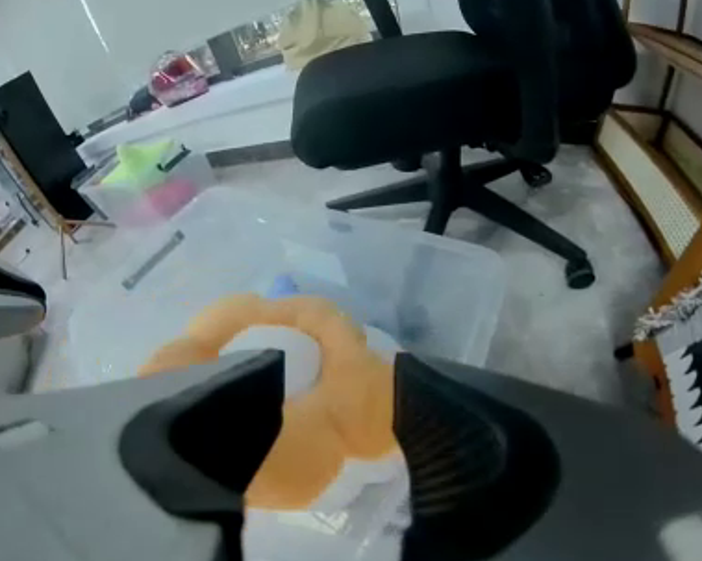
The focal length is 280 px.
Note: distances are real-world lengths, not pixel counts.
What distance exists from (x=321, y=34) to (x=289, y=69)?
200 mm

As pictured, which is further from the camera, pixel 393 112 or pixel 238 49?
pixel 238 49

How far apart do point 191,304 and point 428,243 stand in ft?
1.737

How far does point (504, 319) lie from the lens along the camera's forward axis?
540mm

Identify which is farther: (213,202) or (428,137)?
(213,202)

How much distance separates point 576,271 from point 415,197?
39.4 centimetres

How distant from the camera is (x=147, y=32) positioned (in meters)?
0.808

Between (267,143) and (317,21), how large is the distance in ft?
1.911

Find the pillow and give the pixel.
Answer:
[302,382]

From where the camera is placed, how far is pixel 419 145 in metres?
0.285

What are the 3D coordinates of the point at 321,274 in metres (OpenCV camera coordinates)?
(-0.056, -0.010, 0.538)

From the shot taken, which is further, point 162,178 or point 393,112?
point 162,178

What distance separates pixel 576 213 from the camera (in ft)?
2.087

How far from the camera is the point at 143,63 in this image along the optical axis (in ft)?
3.127

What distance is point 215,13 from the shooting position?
0.722 metres

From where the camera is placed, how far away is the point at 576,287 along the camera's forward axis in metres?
0.516

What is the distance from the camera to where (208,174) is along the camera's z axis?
1.126 meters

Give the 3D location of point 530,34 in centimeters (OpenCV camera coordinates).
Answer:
(15.9, -20.0, 15.8)
